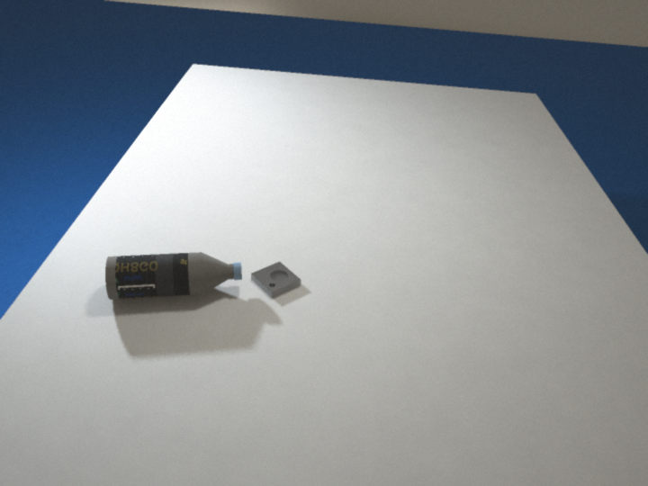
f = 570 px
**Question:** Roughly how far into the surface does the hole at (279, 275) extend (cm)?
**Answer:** 0.5 cm

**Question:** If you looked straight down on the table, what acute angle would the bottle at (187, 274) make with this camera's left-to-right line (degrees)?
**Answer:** 10 degrees

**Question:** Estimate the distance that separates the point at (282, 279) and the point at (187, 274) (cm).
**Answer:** 16.7 cm

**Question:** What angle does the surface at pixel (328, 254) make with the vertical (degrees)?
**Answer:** 90 degrees

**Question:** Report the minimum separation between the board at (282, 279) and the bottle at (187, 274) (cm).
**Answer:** 2.3 cm

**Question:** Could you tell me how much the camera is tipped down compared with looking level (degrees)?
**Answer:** 35 degrees

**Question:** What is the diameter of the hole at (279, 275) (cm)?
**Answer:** 3.1 cm

